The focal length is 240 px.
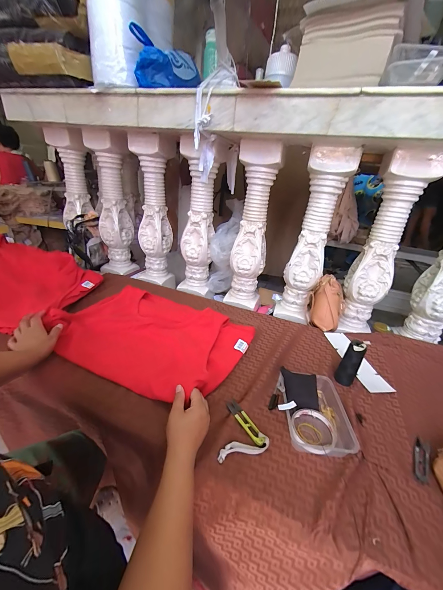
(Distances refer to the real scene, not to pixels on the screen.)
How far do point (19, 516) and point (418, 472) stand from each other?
1.870ft

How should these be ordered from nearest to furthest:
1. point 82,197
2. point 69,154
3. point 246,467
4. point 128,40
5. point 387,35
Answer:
point 246,467, point 387,35, point 128,40, point 69,154, point 82,197

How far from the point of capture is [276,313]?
890 millimetres

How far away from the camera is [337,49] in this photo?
1.763ft

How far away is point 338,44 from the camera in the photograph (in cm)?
53.5

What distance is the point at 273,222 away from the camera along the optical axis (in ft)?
4.053

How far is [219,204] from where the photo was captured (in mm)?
1300

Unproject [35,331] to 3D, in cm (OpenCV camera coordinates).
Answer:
(-40.2, 7.8, 51.8)

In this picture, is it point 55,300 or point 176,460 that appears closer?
point 176,460

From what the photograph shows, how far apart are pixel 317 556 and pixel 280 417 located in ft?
0.629

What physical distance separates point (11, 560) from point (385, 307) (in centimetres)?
126.0

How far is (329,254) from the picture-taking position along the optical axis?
5.770 feet

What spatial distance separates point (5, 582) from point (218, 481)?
273 mm

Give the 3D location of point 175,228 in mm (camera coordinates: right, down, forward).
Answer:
(-322, -471, 1690)

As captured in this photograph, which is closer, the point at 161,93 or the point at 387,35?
the point at 387,35

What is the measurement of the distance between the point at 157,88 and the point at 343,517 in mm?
997

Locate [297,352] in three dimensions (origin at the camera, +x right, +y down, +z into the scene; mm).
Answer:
(217, 163, 679)

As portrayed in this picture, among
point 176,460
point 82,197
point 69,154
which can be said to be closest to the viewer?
point 176,460

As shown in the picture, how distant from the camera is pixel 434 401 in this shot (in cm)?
57.4

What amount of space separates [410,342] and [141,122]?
3.414ft

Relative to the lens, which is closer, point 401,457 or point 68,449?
point 401,457

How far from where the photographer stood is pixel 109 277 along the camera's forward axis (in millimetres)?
951

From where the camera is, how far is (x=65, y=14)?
2.139ft
